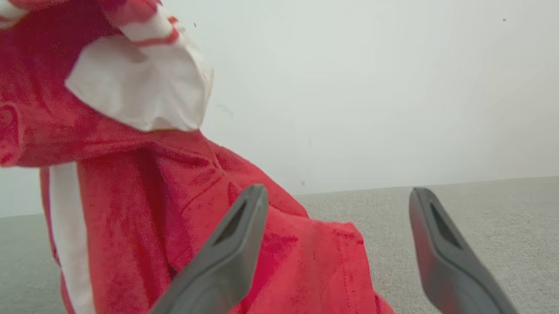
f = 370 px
distance camera to the surface at column 480, row 116	64.0 cm
sensor-to-surface at column 445, row 2 distance	59.8 cm
depth reading for the surface at column 203, row 40	71.3 cm
the surface at column 394, row 50 observed depth	64.2 cm
farther of the surface at column 432, row 230 and the surface at column 401, row 148	the surface at column 401, row 148
the surface at column 463, row 197 camera distance	39.6 cm
